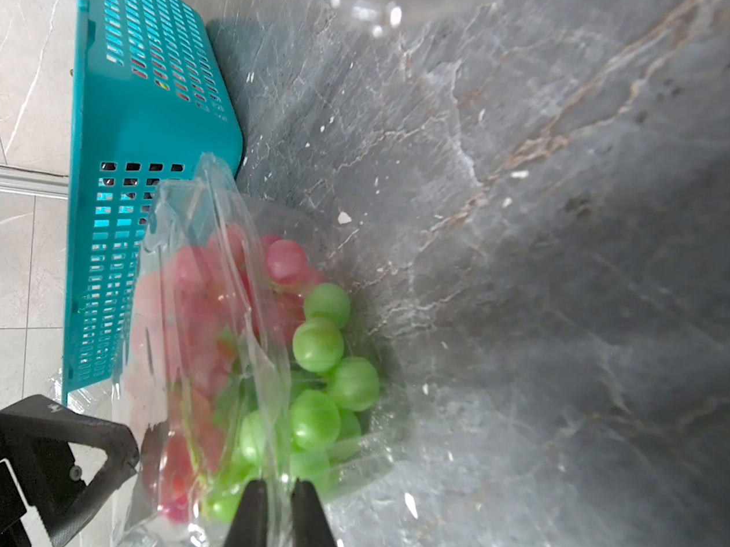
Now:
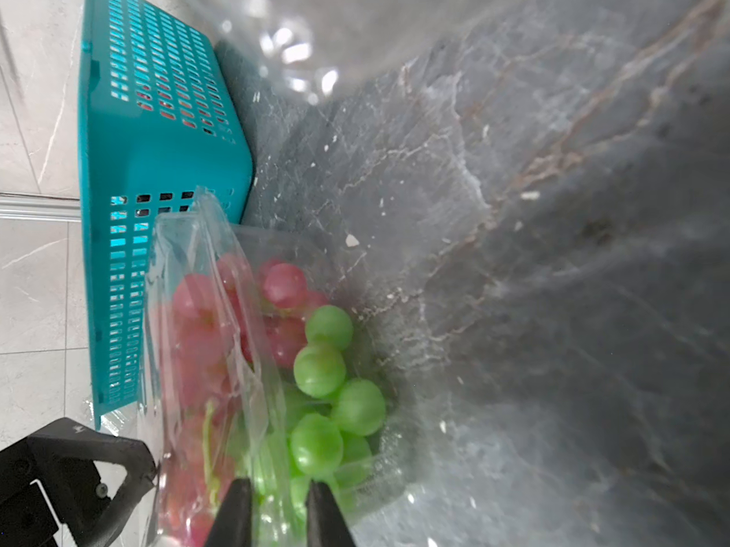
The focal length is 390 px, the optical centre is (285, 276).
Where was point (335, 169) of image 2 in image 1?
[330, 149]
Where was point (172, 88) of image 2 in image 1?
[165, 59]
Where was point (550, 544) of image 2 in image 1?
[521, 486]
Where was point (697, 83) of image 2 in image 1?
[671, 77]
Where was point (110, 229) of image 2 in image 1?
[97, 196]
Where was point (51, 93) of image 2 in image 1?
[26, 57]
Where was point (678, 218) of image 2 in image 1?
[648, 193]
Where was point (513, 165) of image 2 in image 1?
[506, 147]
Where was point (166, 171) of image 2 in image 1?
[157, 141]
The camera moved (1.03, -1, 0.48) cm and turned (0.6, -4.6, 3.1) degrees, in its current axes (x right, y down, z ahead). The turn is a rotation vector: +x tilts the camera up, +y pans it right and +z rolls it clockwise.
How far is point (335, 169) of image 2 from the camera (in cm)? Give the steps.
Same point in image 1: (330, 149)
Lens distortion: small, but non-square pixels can throw off triangulation
Depth by eye ≈ 17.8 cm
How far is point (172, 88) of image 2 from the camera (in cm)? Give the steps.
Same point in image 1: (165, 59)
Lens distortion: small, but non-square pixels can throw off triangulation
Depth by eye ≈ 25.6 cm
